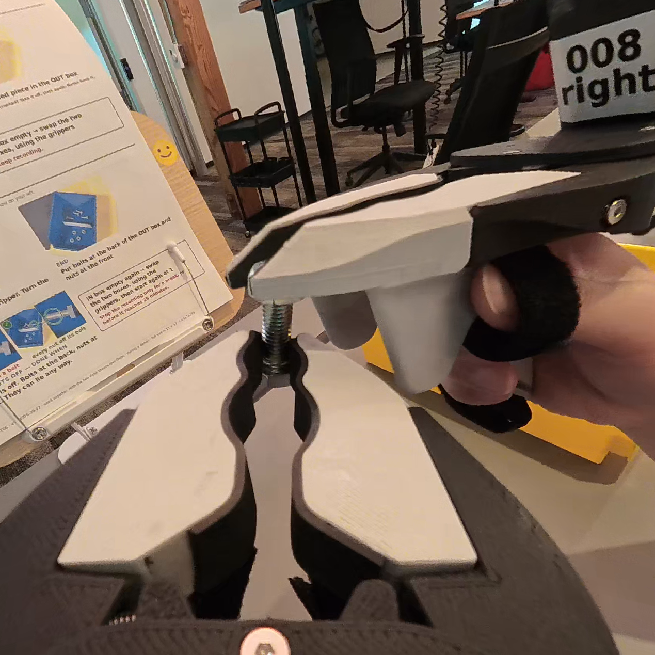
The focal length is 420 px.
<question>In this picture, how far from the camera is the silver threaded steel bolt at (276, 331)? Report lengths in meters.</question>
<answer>Looks like 0.126 meters.</answer>
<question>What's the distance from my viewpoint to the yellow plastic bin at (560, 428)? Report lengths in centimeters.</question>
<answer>I'd say 38.6 centimeters.</answer>
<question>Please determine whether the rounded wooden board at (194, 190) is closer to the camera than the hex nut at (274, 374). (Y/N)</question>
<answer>N.</answer>
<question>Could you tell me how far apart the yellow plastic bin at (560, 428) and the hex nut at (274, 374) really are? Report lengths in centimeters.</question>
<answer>It's about 34.5 centimeters.</answer>
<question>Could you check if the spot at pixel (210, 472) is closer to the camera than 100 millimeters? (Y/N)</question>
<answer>Y.</answer>
